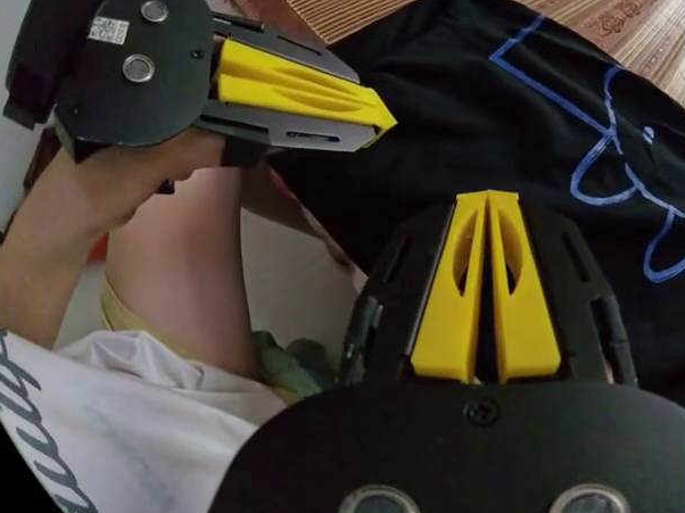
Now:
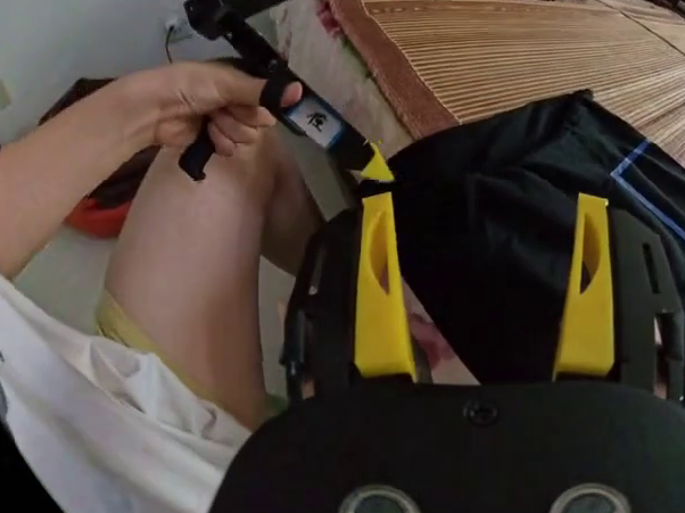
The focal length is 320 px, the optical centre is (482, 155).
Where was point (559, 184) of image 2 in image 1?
[420, 80]
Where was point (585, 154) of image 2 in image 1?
[458, 43]
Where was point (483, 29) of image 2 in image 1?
out of view
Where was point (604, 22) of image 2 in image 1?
out of view
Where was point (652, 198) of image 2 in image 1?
[537, 75]
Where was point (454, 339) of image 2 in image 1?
[342, 241]
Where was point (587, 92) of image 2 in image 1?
out of view
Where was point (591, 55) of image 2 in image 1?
out of view
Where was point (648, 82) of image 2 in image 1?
out of view
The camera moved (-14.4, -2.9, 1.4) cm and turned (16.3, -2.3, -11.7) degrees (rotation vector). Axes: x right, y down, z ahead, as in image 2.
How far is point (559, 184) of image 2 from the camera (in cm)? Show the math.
In image 1: (420, 80)
Lens distortion: small
Corrected for the turn = (420, 80) rotated by (-16.3, 2.3, 11.7) degrees = (442, 163)
Disparity in x = 442 − 559 = -117 px
Pixels from centre = 442 − 482 = -40 px
Depth = (focal length × move right − pixels from centre × move ahead) ÷ disparity = (320 × (-14.4) − (-40) × 1.4) ÷ (-117) = (-4608 − (-56)) ÷ (-117) = -4552 ÷ (-117) = 38.9 cm
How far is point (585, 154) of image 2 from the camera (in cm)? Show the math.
In image 1: (458, 43)
Lens distortion: small
Corrected for the turn = (458, 43) rotated by (-16.3, 2.3, 11.7) degrees = (485, 137)
Disparity in x = 485 − 585 = -100 px
Pixels from centre = 485 − 482 = 3 px
Depth = (focal length × move right − pixels from centre × move ahead) ÷ disparity = (320 × (-14.4) − 3 × 1.4) ÷ (-100) = (-4608 − 4.2) ÷ (-100) = -4612.2 ÷ (-100) = 46.1 cm
